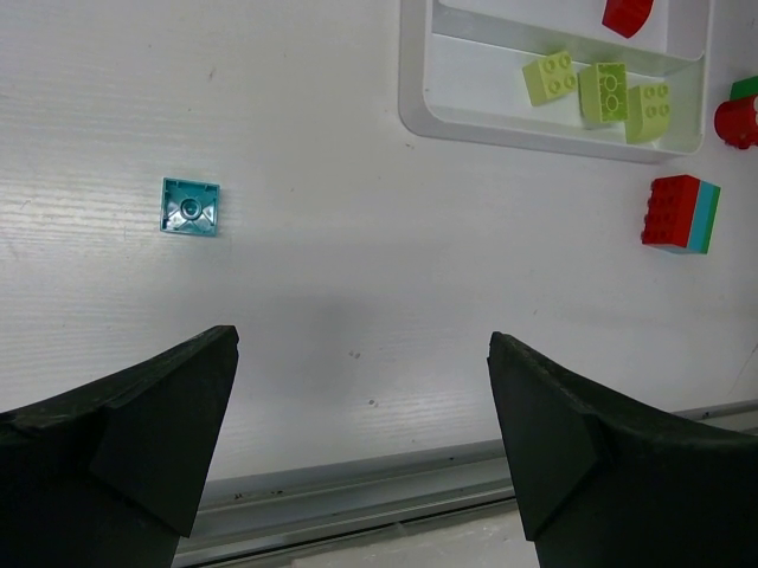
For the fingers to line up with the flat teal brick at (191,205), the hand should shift 108 mm to the left.
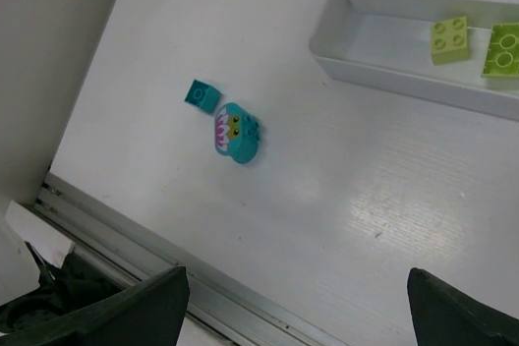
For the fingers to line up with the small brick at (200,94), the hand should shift 136 mm to the left.
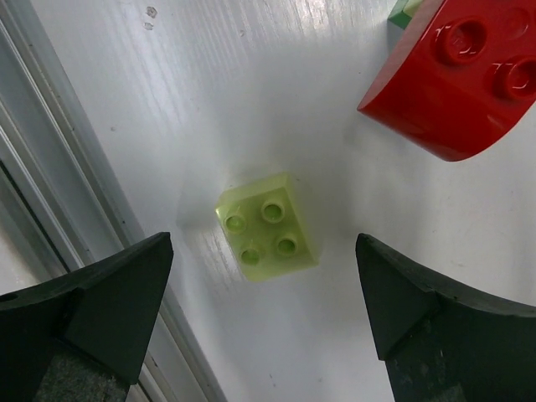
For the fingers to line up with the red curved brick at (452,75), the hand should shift 45 mm to the right.
